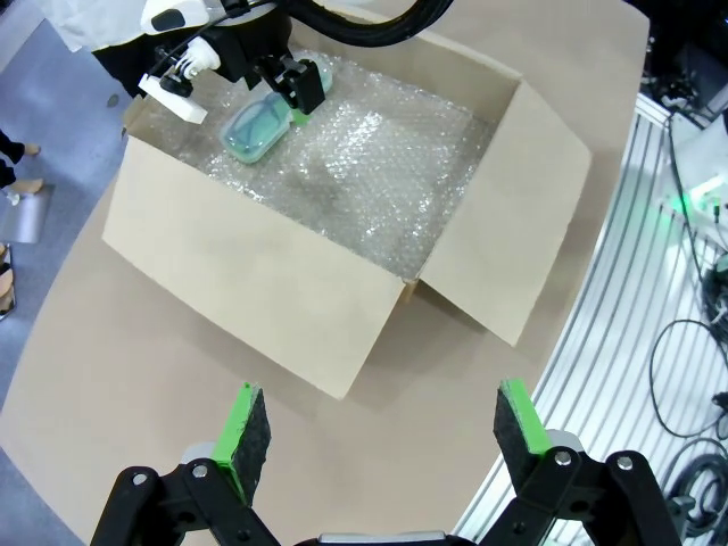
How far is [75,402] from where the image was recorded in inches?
16.67

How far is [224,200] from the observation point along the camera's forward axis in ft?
1.21

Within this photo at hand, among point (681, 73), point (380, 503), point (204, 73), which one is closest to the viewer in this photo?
point (380, 503)

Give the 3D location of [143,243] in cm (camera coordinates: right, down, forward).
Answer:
(-24.1, -3.9, 40.9)

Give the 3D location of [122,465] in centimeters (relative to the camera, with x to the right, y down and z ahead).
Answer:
(-29.2, 22.6, 40.4)

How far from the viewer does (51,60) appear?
1830 mm

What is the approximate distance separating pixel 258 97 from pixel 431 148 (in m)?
0.22

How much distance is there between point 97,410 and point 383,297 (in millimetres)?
386

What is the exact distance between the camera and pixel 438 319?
43.0 cm

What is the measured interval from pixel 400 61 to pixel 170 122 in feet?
0.95

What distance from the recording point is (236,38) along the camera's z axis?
295mm

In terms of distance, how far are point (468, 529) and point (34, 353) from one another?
66.0 centimetres

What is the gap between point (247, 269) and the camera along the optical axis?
1.230 ft

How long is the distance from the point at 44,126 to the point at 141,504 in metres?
2.52

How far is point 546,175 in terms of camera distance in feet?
1.24

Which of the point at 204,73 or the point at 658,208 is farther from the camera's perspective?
the point at 658,208

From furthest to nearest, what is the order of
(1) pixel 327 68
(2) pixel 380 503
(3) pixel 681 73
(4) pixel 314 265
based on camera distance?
1. (3) pixel 681 73
2. (1) pixel 327 68
3. (2) pixel 380 503
4. (4) pixel 314 265

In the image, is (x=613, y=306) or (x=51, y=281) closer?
(x=613, y=306)

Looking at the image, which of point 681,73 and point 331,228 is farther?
point 681,73

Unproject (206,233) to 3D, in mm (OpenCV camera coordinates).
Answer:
(-153, -44, 381)

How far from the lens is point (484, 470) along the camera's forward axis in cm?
39.2

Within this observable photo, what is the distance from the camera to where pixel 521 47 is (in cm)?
50.9

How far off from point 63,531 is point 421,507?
174.4 cm
